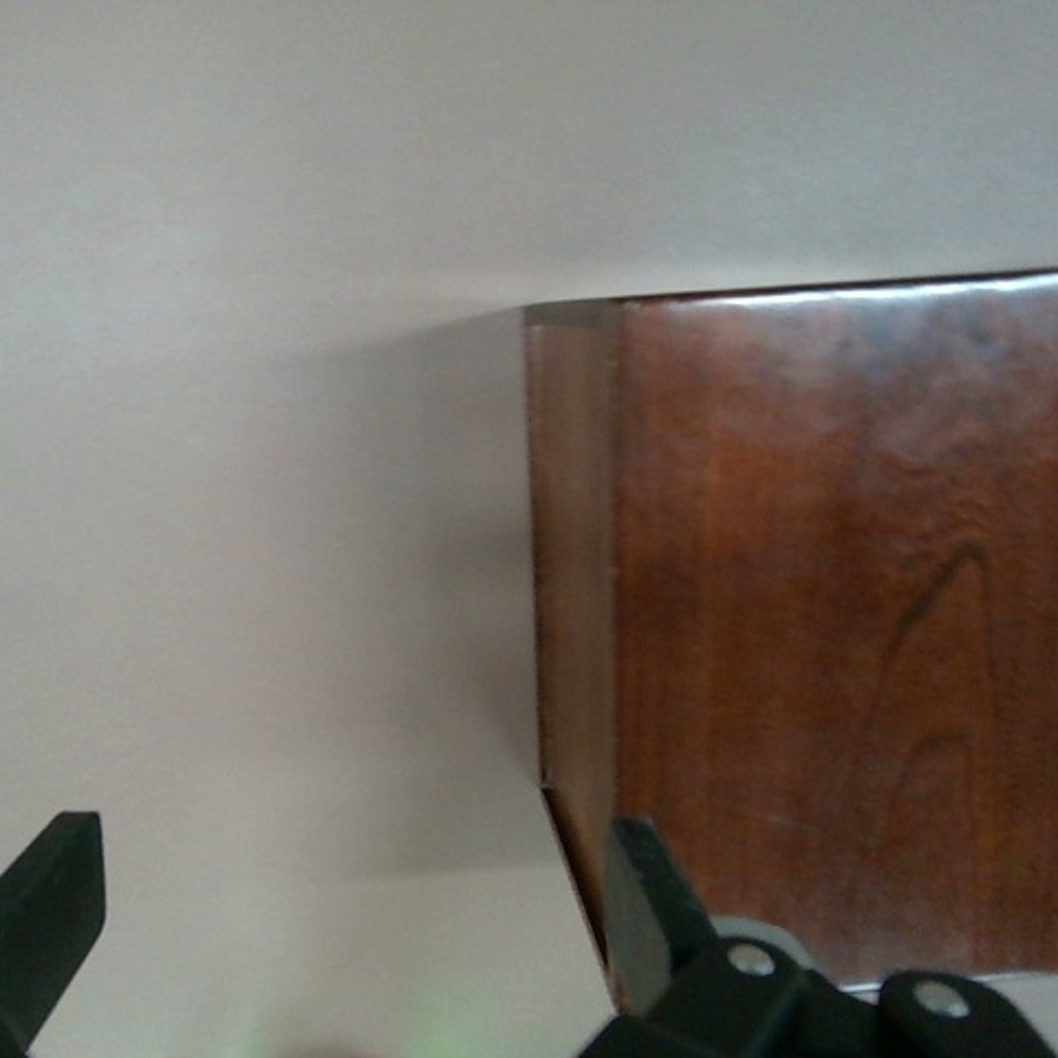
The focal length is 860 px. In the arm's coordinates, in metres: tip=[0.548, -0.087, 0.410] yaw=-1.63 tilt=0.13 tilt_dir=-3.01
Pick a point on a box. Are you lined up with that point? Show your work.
Box: at (845, 616)
Spot straight below the gripper: (376, 498)
Error right in the image ~ 0.211 m
Error up in the image ~ -0.024 m
Image right, in the arm's axes = (cos(yaw), sin(yaw)) = (cos(-1.63), sin(-1.63)) = (-0.059, -0.998)
Image up, in the arm's axes = (-sin(yaw), cos(yaw)) = (0.998, -0.059)
Move = error right * image right + error up * image up = 0.211 * (-0.059, -0.998) + (-0.024) * (0.998, -0.059) = (-0.036, -0.209) m
New position = tip + move = (0.548, -0.087) + (-0.036, -0.209) = (0.512, -0.296) m
Length of the move = sqrt((-0.036)**2 + (-0.209)**2) = 0.212 m
Lined up (within 0.02 m)? 0.212 >= 0.02, so no
